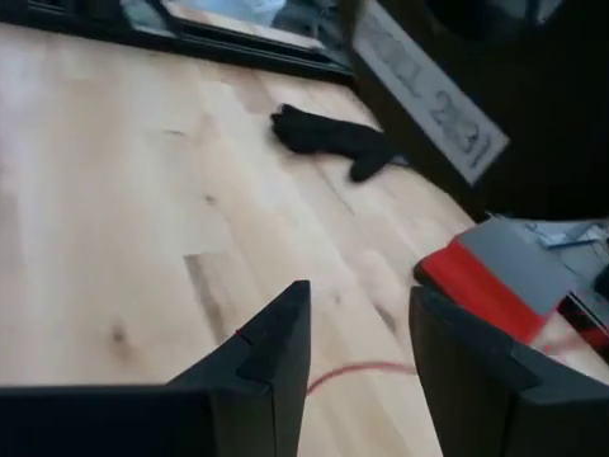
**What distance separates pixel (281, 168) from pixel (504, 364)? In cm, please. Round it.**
Close to 37cm.

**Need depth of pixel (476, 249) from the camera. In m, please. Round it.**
0.34m.

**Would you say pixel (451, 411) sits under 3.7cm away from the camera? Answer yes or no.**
no

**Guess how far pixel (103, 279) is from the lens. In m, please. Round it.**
Around 0.26m.

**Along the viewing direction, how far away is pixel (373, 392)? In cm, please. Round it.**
27cm or so.

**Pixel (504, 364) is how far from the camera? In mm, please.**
It's 64mm away.

